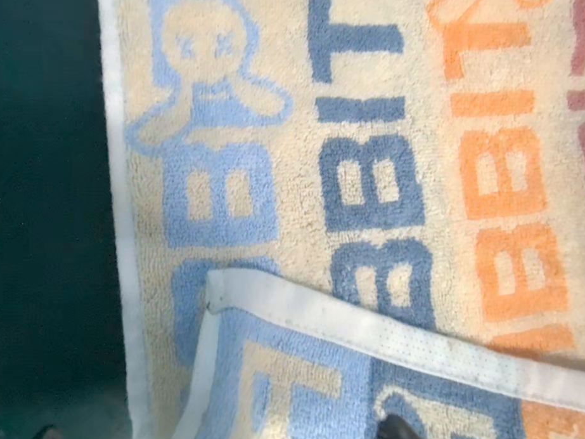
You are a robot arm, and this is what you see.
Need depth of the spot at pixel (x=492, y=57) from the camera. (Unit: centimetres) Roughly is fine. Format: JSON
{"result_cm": 19}
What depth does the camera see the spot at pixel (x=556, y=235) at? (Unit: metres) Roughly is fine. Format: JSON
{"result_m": 0.20}
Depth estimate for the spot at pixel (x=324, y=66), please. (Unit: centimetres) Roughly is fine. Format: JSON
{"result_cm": 16}
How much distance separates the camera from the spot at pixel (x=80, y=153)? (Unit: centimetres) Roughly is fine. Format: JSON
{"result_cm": 14}
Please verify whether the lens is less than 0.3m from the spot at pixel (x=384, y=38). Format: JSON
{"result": true}
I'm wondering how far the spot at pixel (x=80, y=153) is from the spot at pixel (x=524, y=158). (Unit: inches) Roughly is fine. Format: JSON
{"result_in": 7}
